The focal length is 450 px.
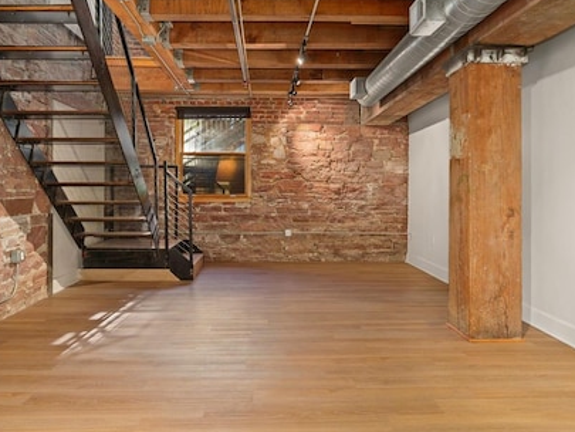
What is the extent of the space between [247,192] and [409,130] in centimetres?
264

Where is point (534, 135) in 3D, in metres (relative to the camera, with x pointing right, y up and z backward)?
(2.01, 0.66, -3.69)

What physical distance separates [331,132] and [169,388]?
494 cm

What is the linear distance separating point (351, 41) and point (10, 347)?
3.71 m

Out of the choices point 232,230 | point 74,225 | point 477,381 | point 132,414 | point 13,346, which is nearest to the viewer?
point 132,414

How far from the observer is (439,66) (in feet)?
12.8

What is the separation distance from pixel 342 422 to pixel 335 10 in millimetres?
2805

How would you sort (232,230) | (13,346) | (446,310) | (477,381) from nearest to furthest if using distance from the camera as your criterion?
(477,381)
(13,346)
(446,310)
(232,230)

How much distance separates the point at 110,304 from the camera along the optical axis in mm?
4390

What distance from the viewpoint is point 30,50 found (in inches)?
134

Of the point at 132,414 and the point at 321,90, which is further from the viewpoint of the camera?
the point at 321,90

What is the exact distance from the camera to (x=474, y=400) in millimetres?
2523

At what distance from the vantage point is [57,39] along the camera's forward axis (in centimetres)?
518

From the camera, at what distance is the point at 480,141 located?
3.32 m

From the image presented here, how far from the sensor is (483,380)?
2770 millimetres

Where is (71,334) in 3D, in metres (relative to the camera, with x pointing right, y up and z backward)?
(-1.68, -0.91, -3.51)

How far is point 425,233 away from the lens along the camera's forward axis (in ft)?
20.6

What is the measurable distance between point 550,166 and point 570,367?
146cm

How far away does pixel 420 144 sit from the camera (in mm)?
6365

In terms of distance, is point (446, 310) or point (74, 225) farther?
point (74, 225)

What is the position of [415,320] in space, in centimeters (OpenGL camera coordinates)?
(109, -89, -396)

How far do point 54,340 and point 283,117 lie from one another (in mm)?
4480

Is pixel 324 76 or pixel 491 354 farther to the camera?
pixel 324 76
